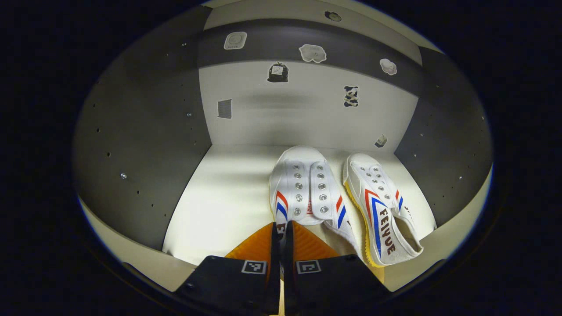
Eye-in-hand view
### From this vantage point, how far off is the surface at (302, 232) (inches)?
4.0 in.

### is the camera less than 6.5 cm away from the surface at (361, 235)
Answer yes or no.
No.

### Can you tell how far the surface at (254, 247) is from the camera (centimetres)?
8.0 cm.

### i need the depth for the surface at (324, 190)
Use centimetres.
15.5 cm.

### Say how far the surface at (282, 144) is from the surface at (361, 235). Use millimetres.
234 mm.

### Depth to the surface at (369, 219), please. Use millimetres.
124 mm.

